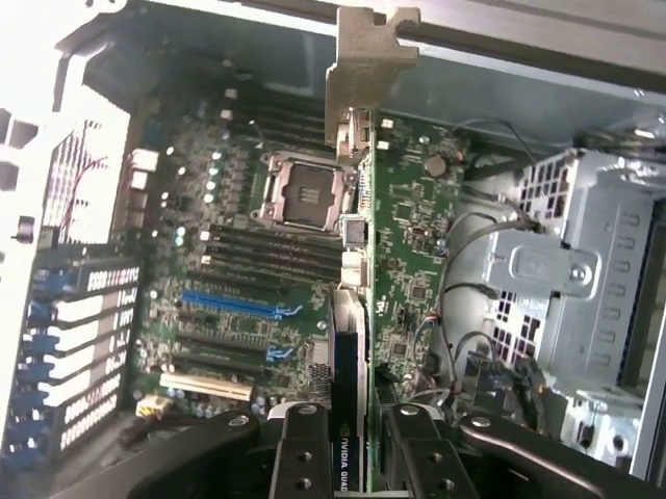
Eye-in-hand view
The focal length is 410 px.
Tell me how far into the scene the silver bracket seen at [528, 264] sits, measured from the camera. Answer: 12.6 inches
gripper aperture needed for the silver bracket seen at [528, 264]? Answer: 1.9 inches
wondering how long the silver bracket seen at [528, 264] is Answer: 3.4 inches
